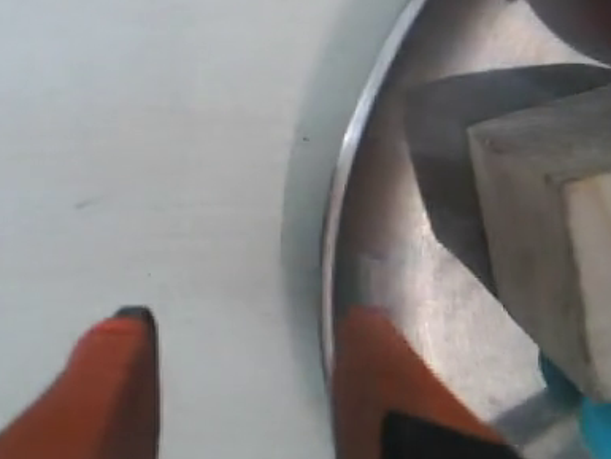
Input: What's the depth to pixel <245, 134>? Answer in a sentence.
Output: It's 19.0 cm away.
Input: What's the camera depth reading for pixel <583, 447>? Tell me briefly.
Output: Close to 22.9 cm.
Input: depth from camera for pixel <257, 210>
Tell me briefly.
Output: Around 19.7 cm.
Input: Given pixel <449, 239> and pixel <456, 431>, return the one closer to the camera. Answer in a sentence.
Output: Pixel <456, 431> is closer to the camera.
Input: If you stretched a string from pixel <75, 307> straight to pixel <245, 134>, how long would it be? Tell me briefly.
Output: Looks like 6.1 cm.
